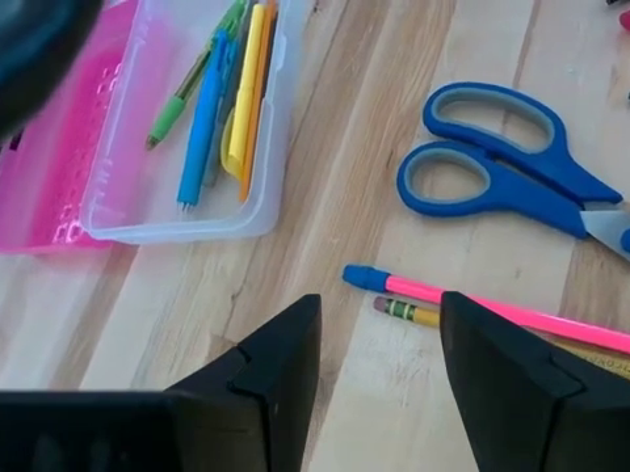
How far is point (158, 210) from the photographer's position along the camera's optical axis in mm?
298

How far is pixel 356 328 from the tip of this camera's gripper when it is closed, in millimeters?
106

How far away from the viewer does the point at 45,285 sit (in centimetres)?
34.2

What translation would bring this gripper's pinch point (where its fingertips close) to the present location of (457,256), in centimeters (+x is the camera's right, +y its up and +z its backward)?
(5.0, 1.1, -9.0)

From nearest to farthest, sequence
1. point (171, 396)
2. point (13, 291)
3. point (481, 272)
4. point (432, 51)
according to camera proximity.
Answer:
point (171, 396), point (481, 272), point (432, 51), point (13, 291)

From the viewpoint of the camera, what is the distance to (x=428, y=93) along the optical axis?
0.235 metres

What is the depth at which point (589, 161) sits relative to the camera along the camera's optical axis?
0.183 metres

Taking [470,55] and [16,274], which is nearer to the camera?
[470,55]

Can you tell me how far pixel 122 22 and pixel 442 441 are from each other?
0.404 m

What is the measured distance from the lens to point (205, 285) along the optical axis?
0.873ft

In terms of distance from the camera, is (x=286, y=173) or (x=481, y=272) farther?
(x=286, y=173)

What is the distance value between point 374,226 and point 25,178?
12.47 inches

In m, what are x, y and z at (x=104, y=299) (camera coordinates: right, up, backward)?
(-0.146, -0.044, -0.305)

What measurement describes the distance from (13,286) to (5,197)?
7.3 cm

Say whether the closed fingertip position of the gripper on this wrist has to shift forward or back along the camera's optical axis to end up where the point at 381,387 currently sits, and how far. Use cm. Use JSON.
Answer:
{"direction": "forward", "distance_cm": 8.7}

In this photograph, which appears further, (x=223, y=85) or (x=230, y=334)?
(x=223, y=85)

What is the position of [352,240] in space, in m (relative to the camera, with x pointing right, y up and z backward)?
(0.020, -0.003, -0.228)

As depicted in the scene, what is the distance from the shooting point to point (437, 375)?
0.186 meters

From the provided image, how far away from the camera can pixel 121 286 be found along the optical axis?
301 millimetres

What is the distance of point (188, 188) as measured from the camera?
0.908 ft

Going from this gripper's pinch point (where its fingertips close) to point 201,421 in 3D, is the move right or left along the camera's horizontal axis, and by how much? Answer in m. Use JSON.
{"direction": "left", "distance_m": 0.028}

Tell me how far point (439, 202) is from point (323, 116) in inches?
4.04

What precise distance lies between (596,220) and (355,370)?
0.126 m

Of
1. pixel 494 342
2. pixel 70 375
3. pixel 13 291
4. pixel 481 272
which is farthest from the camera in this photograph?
pixel 13 291

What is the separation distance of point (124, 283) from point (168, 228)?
0.271 ft

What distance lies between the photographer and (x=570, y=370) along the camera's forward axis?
6.2 centimetres

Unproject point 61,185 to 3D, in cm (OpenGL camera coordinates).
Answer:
(-21.6, 4.3, -37.5)
